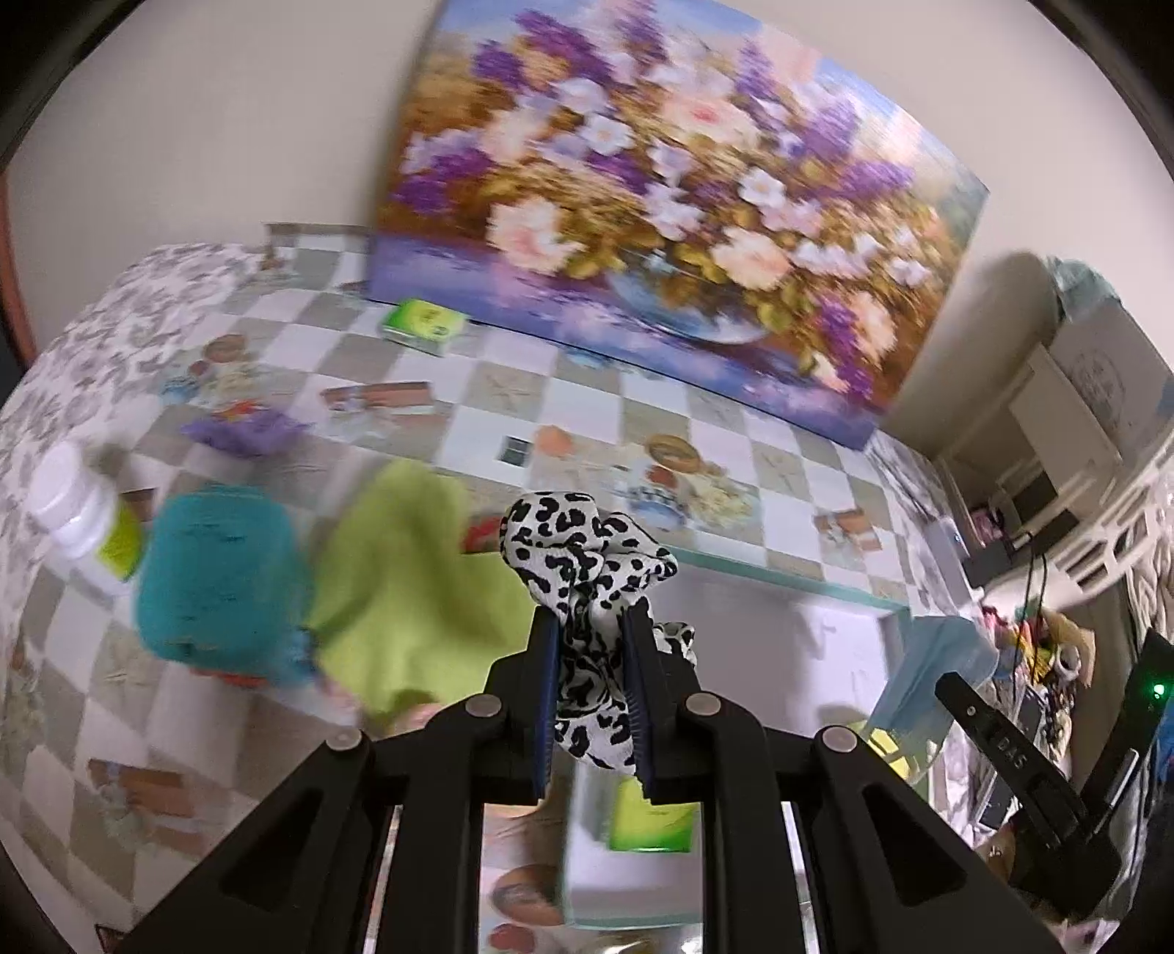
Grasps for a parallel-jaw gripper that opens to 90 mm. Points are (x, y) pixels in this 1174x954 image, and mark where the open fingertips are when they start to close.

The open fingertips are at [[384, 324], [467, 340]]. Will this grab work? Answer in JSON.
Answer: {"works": true}

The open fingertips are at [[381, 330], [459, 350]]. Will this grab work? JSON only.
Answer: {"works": true}

